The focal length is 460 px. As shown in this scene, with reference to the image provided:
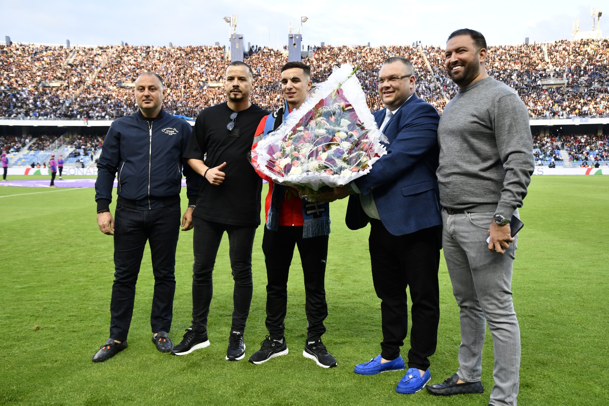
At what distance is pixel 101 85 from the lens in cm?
4281

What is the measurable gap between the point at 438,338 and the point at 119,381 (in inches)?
98.0

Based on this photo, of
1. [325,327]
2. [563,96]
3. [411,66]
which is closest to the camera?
[411,66]

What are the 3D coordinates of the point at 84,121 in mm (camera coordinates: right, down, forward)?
(-18555, -6860, 38531)

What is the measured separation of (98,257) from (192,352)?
419 centimetres

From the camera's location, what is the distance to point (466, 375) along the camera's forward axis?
9.76 feet

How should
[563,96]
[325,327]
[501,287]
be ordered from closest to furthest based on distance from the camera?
[501,287] < [325,327] < [563,96]

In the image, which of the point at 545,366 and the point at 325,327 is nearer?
the point at 545,366

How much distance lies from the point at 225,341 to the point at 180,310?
1.03m

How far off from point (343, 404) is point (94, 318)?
271 centimetres

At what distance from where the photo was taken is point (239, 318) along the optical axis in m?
3.61

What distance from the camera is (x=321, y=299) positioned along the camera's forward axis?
3543 mm

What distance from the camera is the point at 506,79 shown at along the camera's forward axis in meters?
42.9

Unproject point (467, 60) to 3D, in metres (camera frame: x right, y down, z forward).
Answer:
(0.98, -0.85, 2.73)

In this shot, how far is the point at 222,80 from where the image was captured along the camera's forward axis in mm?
43969

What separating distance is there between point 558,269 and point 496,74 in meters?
41.9

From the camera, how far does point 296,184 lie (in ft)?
9.53

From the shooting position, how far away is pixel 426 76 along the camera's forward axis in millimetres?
43875

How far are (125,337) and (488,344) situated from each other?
9.64 feet

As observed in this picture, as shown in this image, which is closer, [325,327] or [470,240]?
[470,240]

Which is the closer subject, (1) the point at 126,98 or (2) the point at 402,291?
(2) the point at 402,291

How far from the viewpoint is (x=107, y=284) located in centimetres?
551

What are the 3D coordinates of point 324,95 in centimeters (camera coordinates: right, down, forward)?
(13, -72, 308)
